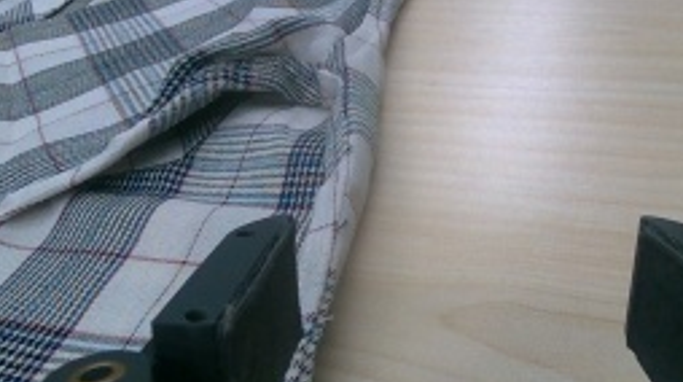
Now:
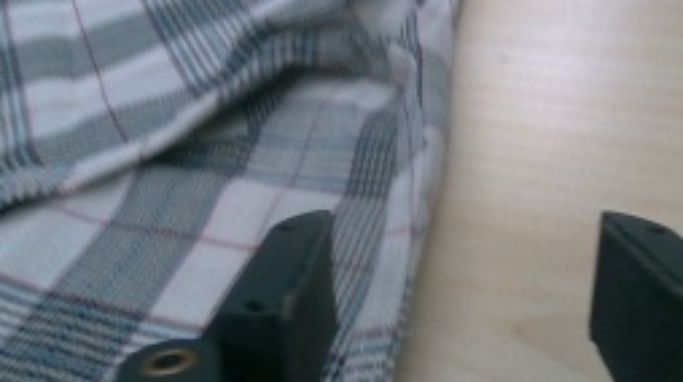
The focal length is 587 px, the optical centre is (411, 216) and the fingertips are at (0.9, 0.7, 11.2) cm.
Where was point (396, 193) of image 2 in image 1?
[321, 197]
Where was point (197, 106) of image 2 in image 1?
[130, 132]
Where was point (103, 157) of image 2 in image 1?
[34, 186]
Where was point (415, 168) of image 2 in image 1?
[339, 172]
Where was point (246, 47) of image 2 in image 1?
[180, 78]
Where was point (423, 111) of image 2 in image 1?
[348, 122]
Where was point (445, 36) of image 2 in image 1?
[373, 59]
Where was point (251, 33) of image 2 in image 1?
[186, 65]
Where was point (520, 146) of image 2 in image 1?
[447, 156]
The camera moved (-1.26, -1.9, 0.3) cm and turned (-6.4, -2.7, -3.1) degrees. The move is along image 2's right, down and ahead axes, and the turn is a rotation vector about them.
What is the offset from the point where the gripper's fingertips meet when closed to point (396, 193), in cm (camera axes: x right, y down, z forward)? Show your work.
Match in image 1: (321, 197)
Lens distortion: small
With the camera's turn undone = (321, 197) rotated by (6.4, 2.7, 3.1) degrees = (351, 127)
Disparity in y = 127 - 193 = -66 px
Pixels from centre = 127 - 216 = -89 px
Depth = (focal length * move down - pixels from centre * move ahead) / disparity = (587 * (-1.9) - (-89) * 0.3) / (-66) = (-1115.3 - (-26.7)) / (-66) = -1088.6 / (-66) = 16.5 cm
Right of the camera = (x - centre x) * depth / focal length = (396 - 411) * 16.5 / 587 = -0.4 cm
Down from the camera = (y - centre y) * depth / focal length = (193 - 216) * 16.5 / 587 = -0.6 cm
Offset = (right, down, depth) - fingertips = (-0.4, -0.6, 16.5) - (0.9, 0.7, 11.2) = (-1.3, -1.3, 5.3) cm
Between the fingers? no
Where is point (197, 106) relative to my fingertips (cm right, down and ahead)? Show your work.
Match in image 1: (130, 132)
Lens distortion: small
With the camera's turn undone = (130, 132) rotated by (6.4, 2.7, 3.1) degrees = (164, 52)
Disparity in y = 52 - 106 = -54 px
Pixels from centre = 52 - 216 = -164 px
Depth = (focal length * move down - pixels from centre * move ahead) / disparity = (587 * (-1.9) - (-164) * 0.3) / (-54) = (-1115.3 - (-49.2)) / (-54) = -1066.1 / (-54) = 19.7 cm
Right of the camera = (x - centre x) * depth / focal length = (197 - 411) * 19.7 / 587 = -7.2 cm
Down from the camera = (y - centre y) * depth / focal length = (106 - 216) * 19.7 / 587 = -3.7 cm
Offset = (right, down, depth) - fingertips = (-7.2, -3.7, 19.7) - (0.9, 0.7, 11.2) = (-8.1, -4.4, 8.5) cm
Between the fingers? no
